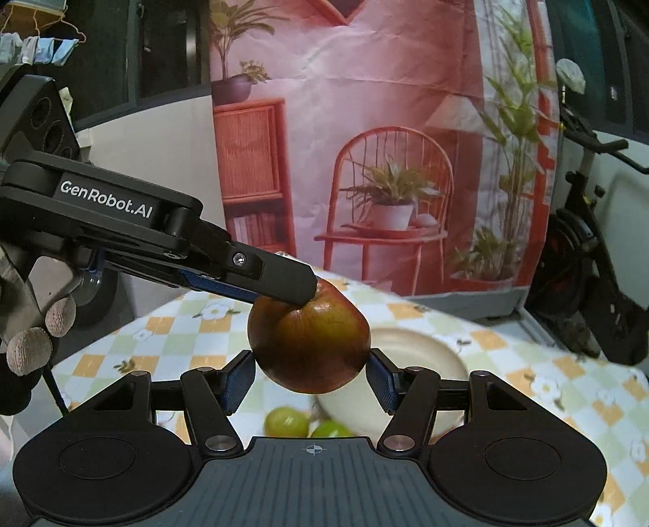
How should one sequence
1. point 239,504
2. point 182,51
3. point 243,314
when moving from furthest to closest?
point 182,51 → point 243,314 → point 239,504

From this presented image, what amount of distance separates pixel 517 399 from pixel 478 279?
1.194 metres

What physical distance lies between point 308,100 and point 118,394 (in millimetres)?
890

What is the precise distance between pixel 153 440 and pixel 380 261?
1.019 metres

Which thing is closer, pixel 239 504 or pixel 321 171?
pixel 239 504

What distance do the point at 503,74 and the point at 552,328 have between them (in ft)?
3.643

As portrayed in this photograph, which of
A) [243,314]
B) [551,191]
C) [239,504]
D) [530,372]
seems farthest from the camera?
[551,191]

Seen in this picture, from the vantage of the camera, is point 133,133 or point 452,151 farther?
point 133,133

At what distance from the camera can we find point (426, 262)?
3.412 feet

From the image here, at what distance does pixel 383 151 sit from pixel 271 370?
87.4 centimetres

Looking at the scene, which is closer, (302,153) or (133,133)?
(302,153)

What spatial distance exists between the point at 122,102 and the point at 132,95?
0.204 ft

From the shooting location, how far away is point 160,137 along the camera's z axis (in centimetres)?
103.8

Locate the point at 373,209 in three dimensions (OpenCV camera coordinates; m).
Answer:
(0.201, -0.237, 0.938)

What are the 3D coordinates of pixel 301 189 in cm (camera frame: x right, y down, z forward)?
(-2.9, -28.8, 89.2)

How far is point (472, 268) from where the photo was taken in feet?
3.485

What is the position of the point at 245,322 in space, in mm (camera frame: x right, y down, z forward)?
(-113, 67, 513)

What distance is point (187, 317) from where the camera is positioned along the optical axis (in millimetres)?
530

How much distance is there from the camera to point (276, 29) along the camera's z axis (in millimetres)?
642

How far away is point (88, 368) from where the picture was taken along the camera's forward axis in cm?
39.8

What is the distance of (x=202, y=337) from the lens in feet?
1.563

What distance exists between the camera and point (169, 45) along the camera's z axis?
0.964 meters

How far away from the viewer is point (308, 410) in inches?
13.72
